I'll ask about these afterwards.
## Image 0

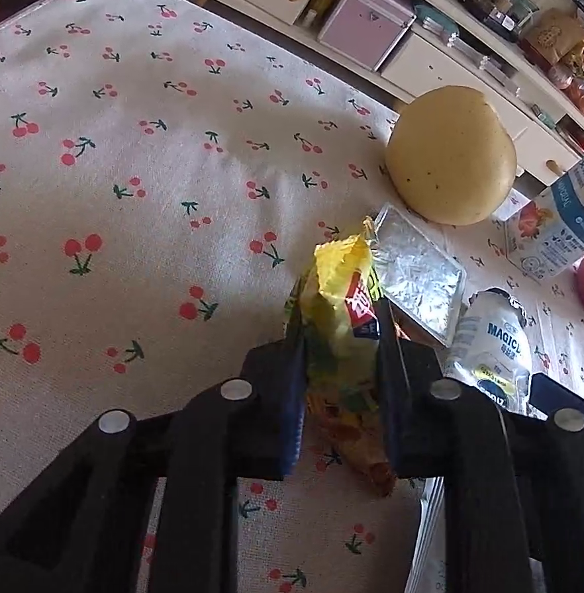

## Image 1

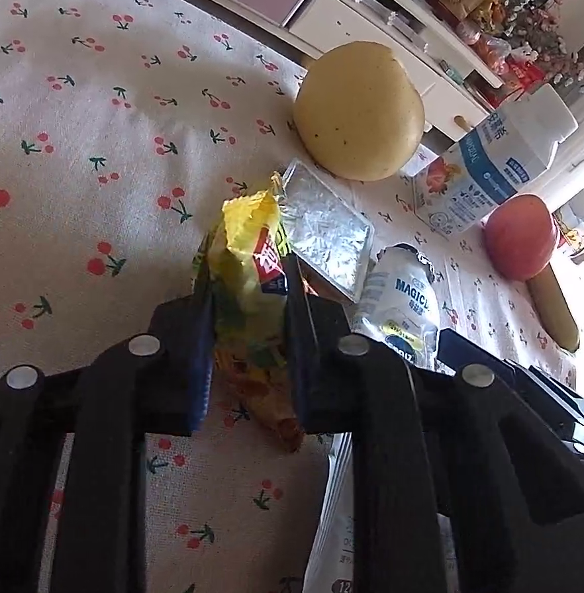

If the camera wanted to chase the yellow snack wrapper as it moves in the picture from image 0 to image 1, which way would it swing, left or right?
Left.

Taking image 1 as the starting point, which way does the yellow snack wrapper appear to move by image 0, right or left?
Right.

